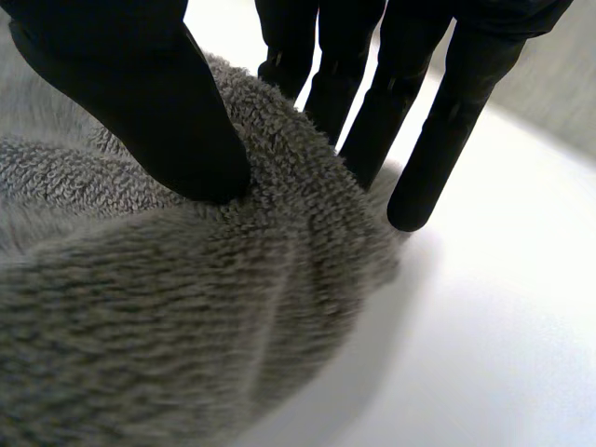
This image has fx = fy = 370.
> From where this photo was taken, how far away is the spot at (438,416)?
I'd say 13.8 cm.
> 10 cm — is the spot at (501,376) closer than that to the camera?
No.
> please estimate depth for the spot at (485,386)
Depth: 15.5 cm.
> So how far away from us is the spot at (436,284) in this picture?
Estimated at 19.2 cm.
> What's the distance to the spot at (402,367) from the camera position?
Roughly 14.9 cm from the viewpoint.
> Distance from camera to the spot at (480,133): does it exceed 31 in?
No.
